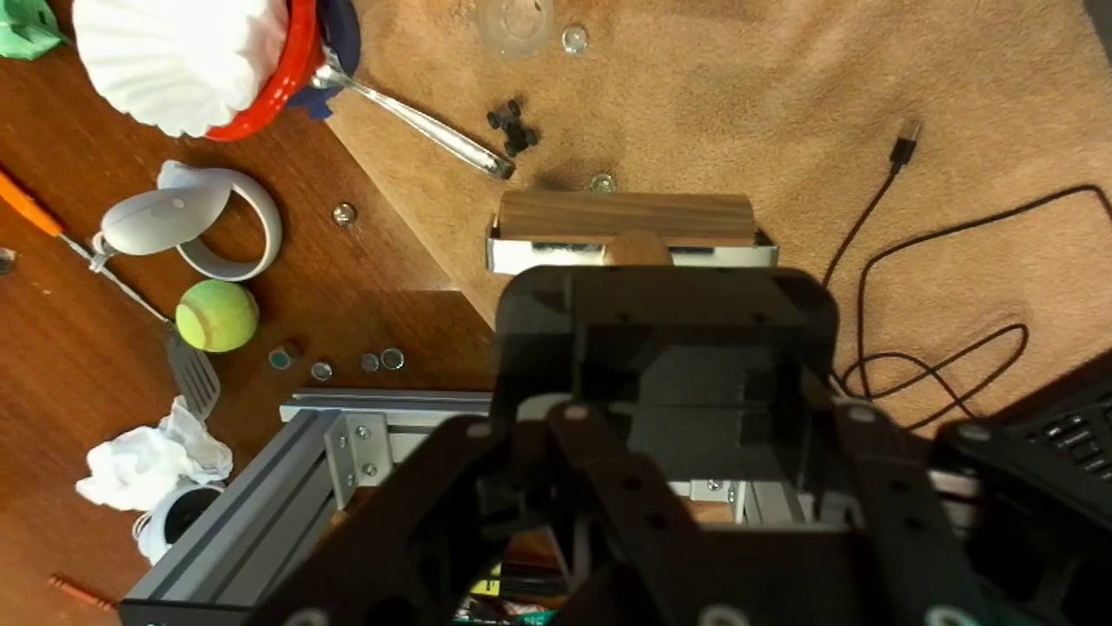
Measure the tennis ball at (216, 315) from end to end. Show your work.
Actual span ≈ 6.0 cm
Endpoints: (209, 352), (223, 282)
Span in the image = sqrt((223 - 209)^2 + (352 - 282)^2) = 71 px
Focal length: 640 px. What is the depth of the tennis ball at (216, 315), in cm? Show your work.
Distance = focal length * actual span / span in the image = 640 * 6.0 / 71 = 54.1 cm
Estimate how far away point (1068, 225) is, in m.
0.490
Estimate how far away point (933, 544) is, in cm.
8.3
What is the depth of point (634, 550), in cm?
8.2
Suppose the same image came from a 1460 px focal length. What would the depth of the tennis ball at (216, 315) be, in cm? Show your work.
Distance = focal length * actual span / span in the image = 1460 * 6.0 / 71 = 123.4 cm
